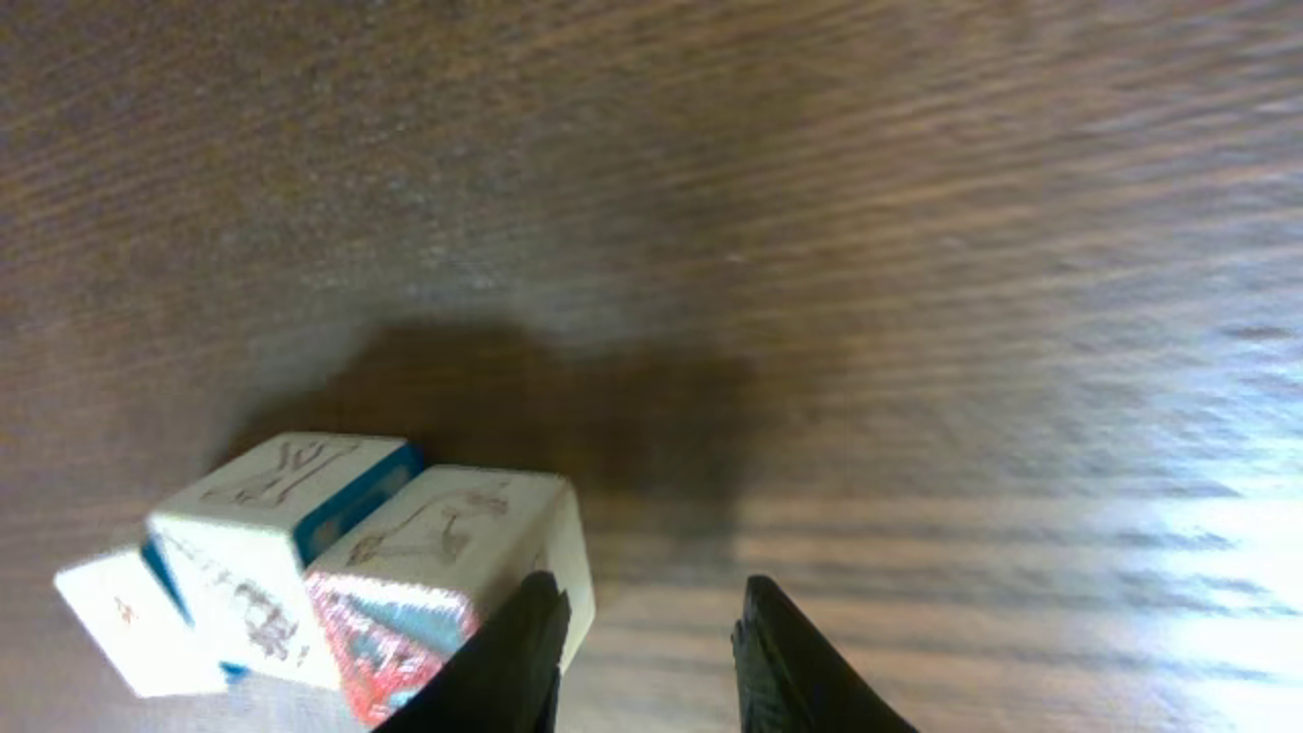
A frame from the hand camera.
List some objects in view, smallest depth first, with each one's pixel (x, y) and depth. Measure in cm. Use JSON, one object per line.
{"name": "white box", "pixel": [410, 585], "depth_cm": 8.4}
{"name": "white box", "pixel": [237, 544], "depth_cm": 9.6}
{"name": "white box", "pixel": [125, 597], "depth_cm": 11.5}

